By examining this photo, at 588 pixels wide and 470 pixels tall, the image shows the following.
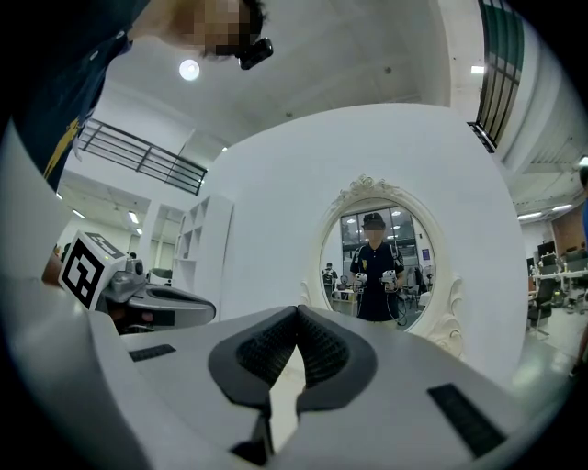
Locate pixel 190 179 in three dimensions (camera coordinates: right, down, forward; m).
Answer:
(-2.902, -1.560, 3.090)

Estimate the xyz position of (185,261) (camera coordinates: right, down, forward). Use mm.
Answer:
(-1347, 297, 1395)

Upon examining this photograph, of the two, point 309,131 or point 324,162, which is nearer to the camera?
point 324,162

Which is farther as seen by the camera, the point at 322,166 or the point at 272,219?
the point at 272,219

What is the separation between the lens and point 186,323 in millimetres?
115

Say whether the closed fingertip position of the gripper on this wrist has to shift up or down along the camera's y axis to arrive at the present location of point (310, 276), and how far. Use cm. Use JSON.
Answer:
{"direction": "down", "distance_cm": 13.2}

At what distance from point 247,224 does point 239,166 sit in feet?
3.351

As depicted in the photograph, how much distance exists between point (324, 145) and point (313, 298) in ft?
3.072

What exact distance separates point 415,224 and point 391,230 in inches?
4.00

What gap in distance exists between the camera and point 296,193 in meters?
0.873

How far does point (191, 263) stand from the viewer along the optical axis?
126.6 cm

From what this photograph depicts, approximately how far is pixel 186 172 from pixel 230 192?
118.92 inches

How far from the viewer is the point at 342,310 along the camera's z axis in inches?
21.83

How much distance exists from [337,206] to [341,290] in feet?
1.270

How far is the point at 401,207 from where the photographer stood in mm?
494

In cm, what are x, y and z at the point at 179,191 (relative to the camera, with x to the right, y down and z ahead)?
(-271.5, -104.6, 256.6)

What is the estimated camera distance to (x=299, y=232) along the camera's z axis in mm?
780

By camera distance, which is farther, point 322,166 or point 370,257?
point 322,166

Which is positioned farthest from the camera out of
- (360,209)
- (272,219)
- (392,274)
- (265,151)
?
(265,151)

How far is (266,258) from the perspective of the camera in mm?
896

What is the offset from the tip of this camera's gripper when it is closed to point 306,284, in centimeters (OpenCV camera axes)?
(5.0, 16.8, 51.7)

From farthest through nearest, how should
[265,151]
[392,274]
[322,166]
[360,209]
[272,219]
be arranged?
[265,151], [272,219], [322,166], [360,209], [392,274]

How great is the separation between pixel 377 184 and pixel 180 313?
0.694 metres

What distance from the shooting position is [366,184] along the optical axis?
0.551 m

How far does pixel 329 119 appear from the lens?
88.7 cm

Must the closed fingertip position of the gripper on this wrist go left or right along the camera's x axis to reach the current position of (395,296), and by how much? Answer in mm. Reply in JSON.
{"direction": "right", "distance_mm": 392}

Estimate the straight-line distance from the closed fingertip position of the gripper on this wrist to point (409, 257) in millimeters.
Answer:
565
